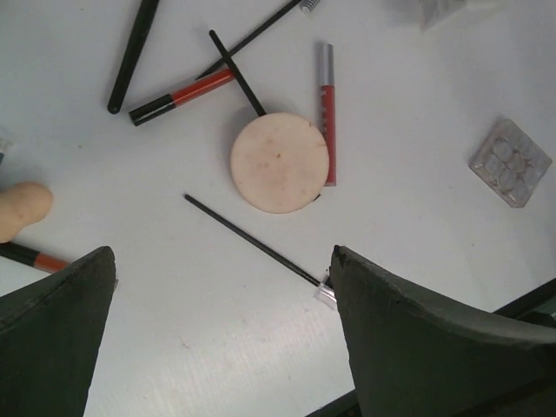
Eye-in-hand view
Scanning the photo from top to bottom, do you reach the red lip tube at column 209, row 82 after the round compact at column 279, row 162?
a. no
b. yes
a
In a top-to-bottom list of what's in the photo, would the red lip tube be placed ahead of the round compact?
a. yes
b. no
a
